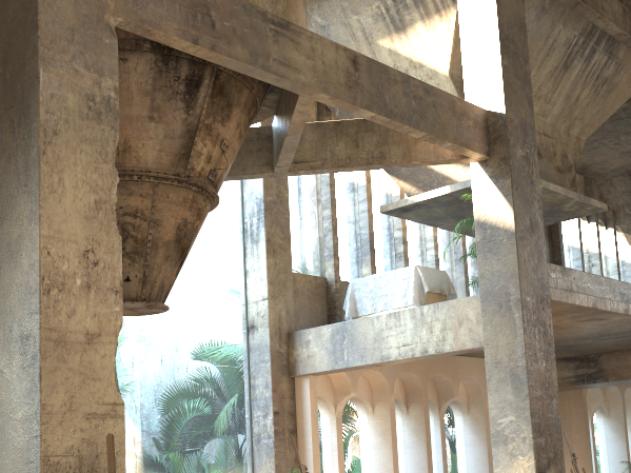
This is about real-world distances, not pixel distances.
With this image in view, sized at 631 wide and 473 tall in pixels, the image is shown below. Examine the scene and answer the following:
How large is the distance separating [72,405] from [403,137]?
719 cm

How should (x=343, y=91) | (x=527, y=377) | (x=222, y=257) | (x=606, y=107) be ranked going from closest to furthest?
1. (x=343, y=91)
2. (x=527, y=377)
3. (x=606, y=107)
4. (x=222, y=257)

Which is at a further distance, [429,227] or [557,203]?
[429,227]

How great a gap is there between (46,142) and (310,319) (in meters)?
9.45

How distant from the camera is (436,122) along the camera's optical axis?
37.1 ft

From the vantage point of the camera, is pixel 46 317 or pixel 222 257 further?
pixel 222 257

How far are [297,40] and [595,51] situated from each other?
8.72 meters

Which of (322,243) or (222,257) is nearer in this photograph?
(322,243)

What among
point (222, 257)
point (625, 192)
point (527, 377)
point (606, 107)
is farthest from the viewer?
point (222, 257)

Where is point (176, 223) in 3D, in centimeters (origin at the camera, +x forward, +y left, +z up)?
(995, 147, 12)

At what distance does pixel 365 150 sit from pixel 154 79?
11.7ft

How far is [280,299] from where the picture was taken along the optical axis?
1486cm

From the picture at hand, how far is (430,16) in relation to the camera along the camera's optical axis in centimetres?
1448

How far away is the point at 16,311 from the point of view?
6208 millimetres

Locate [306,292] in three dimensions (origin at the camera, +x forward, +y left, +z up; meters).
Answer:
(15.46, 0.16, -0.94)

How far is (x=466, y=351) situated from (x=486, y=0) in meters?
4.67

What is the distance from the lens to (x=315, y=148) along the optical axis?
1232 centimetres

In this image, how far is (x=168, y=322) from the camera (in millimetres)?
57289

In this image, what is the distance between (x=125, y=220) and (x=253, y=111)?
2045 mm

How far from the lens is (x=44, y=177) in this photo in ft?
20.5

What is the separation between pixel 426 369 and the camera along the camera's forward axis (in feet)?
54.8

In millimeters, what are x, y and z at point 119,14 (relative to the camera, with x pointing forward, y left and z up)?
(8146, 1647, 1859)

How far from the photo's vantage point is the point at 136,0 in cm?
832
